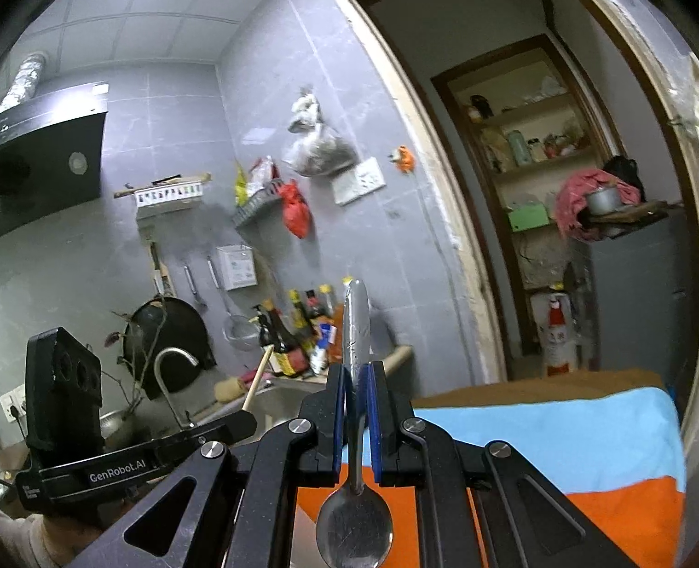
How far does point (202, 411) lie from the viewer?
31.71 inches

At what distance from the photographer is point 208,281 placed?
37.10 inches

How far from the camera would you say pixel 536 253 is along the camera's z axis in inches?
62.19

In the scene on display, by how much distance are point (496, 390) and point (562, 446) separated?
0.577 ft

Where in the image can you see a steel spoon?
[354, 545]

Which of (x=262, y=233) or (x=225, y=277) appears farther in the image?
(x=262, y=233)

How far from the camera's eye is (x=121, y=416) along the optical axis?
57.8cm

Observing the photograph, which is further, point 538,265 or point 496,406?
point 538,265

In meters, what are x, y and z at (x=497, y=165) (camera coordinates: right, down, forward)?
(0.964, -0.790, 1.562)

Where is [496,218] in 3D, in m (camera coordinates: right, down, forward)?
(0.949, -0.434, 1.623)

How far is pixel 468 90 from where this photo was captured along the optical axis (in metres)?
1.55

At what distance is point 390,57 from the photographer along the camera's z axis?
61.3cm

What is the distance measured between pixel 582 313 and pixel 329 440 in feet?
5.21

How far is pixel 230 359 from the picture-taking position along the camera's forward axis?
940 mm

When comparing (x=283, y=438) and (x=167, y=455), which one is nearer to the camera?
(x=283, y=438)

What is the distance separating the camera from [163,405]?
0.71 metres

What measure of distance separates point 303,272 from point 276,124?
0.58 m

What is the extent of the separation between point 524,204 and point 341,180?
1413mm
